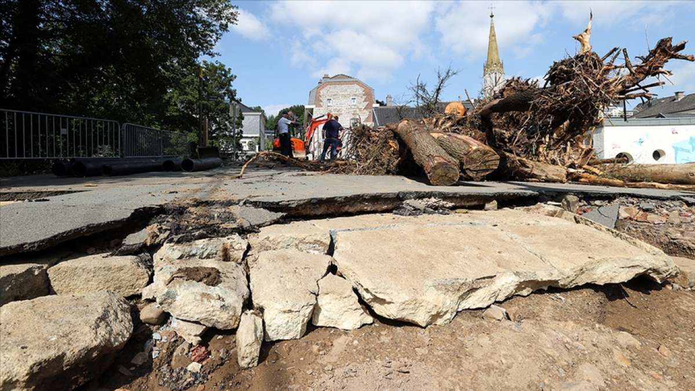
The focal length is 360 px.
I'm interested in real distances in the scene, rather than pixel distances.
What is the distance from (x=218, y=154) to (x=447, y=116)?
7707 mm

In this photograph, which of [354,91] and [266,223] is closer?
[266,223]

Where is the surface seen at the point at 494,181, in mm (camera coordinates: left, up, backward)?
(-2693, 266, -6555)

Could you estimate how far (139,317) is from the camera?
7.54ft

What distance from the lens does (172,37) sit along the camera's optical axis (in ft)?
34.6

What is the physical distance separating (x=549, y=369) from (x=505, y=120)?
6630mm

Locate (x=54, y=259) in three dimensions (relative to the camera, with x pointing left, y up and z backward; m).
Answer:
(1.87, -0.41, -2.28)

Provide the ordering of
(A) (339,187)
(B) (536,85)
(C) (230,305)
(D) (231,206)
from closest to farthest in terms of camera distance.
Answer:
1. (C) (230,305)
2. (D) (231,206)
3. (A) (339,187)
4. (B) (536,85)

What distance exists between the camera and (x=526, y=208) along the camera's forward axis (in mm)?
4504

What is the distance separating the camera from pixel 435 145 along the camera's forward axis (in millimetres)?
5691

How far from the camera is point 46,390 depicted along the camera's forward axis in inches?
67.5

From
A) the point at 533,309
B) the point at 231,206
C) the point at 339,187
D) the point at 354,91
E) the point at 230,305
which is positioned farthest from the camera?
the point at 354,91

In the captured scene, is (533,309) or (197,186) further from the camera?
(197,186)

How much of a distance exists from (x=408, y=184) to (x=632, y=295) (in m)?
2.83

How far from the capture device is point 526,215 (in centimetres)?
403

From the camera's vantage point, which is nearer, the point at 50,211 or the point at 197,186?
the point at 50,211

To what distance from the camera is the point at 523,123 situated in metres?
7.35

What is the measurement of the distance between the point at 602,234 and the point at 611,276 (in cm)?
63

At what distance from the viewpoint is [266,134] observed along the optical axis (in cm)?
6556

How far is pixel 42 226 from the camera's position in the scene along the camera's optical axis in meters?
2.32

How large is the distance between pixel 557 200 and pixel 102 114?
1297 cm

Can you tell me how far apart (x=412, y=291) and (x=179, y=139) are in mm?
13568

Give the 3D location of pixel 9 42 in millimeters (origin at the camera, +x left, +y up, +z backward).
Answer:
(7922, 3584, -8375)
